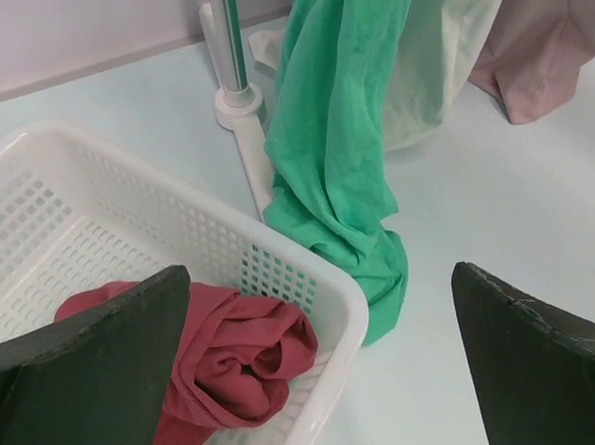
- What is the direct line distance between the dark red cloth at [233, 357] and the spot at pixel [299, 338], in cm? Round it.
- About 6cm
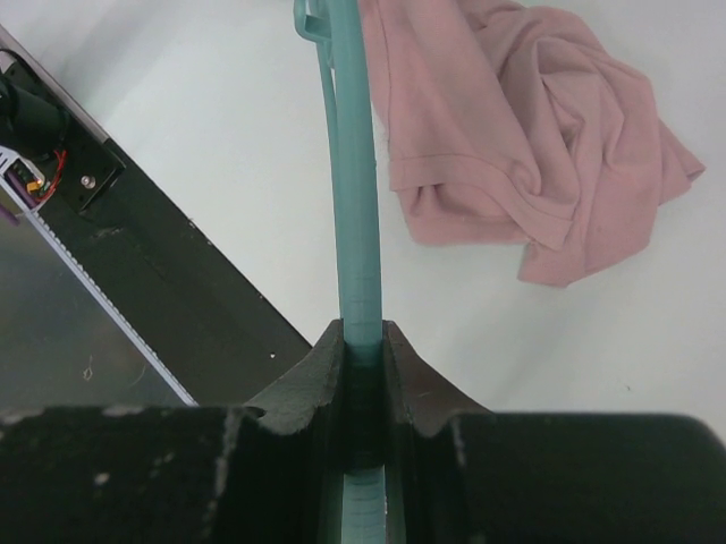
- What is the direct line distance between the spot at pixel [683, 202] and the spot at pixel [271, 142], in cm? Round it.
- About 37cm
